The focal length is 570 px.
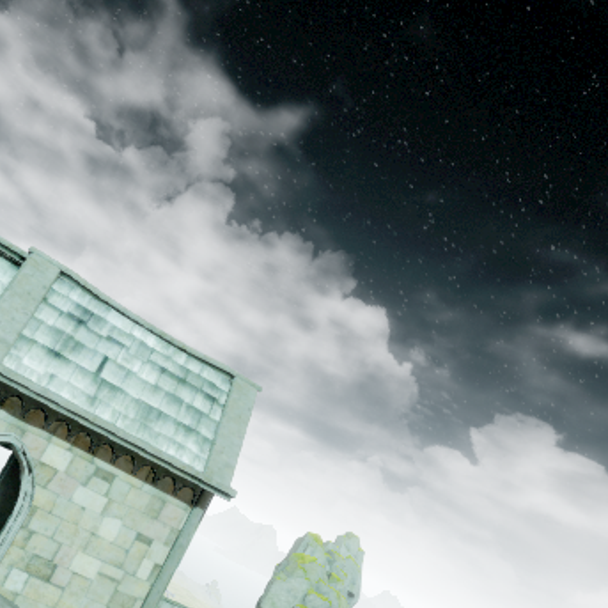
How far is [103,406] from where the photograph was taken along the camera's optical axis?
11.9 metres

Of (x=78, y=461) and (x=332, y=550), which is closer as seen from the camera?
(x=78, y=461)

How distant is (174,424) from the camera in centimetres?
1284

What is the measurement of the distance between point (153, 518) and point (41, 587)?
289cm

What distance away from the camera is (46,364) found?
11.6 metres

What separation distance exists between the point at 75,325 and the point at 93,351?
2.48 ft

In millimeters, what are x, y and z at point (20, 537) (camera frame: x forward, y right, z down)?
(10983, -6191, 5076)

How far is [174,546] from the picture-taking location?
12.5 m

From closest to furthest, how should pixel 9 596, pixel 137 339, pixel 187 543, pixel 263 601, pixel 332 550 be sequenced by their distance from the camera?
pixel 9 596 < pixel 187 543 < pixel 137 339 < pixel 263 601 < pixel 332 550

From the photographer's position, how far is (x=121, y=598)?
11.8 meters

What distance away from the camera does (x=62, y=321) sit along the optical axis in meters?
12.5

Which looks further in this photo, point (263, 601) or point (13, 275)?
point (263, 601)

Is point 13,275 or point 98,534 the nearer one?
point 98,534

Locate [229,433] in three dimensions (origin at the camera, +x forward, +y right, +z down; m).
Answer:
(13.62, -1.87, 3.23)

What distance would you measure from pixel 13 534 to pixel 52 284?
5.73 m

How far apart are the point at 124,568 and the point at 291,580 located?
1852 inches

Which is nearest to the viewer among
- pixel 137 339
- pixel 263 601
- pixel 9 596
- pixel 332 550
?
pixel 9 596

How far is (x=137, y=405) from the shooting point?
12488mm

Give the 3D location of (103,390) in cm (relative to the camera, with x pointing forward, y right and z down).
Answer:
(1213, -453, 195)

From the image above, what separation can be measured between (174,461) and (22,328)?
4.45m

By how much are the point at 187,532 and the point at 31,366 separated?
534 cm

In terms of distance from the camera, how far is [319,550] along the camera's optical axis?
200 ft

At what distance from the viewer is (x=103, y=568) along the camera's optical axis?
11690mm
